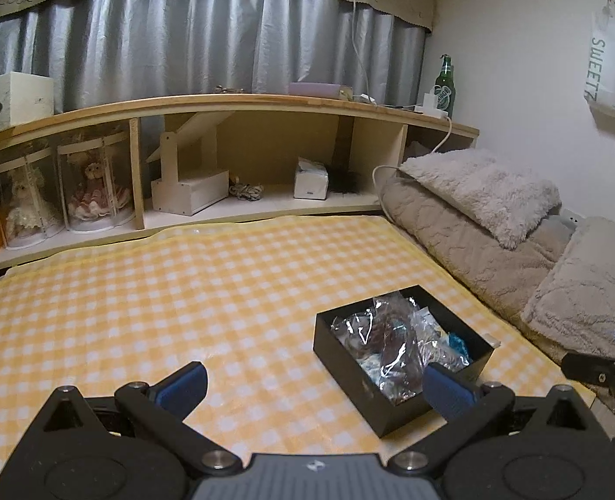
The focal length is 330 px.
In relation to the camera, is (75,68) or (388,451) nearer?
(388,451)

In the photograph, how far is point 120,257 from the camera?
23.43 inches

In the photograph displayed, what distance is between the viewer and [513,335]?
52.7 centimetres

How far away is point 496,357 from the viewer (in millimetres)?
469

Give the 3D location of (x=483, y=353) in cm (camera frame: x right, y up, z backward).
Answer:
(25.8, -14.5, -40.7)

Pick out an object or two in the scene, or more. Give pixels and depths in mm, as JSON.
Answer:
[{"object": "box", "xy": [359, 376], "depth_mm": 362}]

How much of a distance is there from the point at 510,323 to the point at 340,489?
0.672 meters

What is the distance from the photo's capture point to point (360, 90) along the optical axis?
107.4 cm

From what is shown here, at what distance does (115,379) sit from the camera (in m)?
0.358

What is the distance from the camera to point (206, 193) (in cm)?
78.3

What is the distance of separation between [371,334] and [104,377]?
14.77 inches

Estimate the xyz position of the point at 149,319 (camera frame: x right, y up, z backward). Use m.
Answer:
(-0.253, -0.105, -0.466)

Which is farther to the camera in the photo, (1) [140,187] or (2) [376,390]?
(1) [140,187]

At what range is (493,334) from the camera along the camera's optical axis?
530mm

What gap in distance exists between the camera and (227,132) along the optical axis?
887mm

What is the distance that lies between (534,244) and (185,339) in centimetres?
74.7

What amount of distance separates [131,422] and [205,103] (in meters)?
0.667

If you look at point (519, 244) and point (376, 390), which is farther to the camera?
point (519, 244)
